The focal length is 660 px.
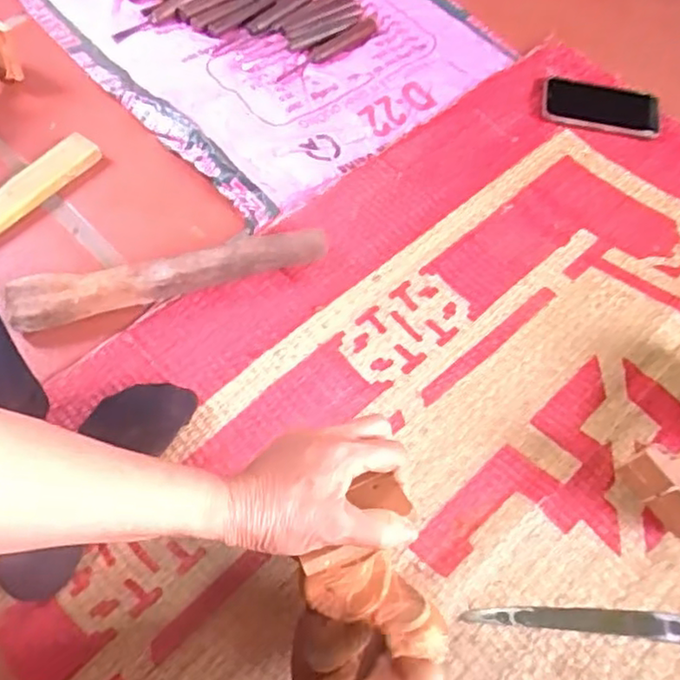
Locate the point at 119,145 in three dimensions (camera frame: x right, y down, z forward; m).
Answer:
(-0.268, -0.237, 0.807)

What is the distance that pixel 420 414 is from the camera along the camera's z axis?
64.6 cm

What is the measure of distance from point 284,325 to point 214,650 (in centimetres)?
30.9

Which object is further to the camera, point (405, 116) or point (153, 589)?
point (405, 116)

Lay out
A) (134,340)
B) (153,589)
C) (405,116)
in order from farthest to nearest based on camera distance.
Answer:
(405,116)
(134,340)
(153,589)

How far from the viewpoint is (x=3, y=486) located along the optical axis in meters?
0.324

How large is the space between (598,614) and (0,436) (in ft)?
1.584

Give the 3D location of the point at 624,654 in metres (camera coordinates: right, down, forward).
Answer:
(0.233, 0.257, 0.542)

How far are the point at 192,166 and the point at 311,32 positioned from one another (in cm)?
27.4

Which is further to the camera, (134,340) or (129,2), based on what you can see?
(129,2)

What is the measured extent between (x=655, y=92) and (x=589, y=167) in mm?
158

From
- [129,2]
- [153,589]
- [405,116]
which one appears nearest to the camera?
[153,589]

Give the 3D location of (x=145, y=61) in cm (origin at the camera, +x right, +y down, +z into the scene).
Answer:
(-26.1, -37.3, 88.9)

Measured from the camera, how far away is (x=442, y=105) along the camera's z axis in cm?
83.5

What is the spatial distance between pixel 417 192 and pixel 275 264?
191mm

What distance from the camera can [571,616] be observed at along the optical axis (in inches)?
21.88

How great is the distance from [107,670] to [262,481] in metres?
0.255

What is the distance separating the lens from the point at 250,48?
0.882 meters

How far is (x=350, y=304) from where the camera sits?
693 millimetres

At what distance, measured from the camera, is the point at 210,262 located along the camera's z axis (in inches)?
26.72

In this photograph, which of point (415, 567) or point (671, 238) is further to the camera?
point (671, 238)

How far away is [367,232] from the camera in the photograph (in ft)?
2.404

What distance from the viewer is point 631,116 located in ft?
2.693
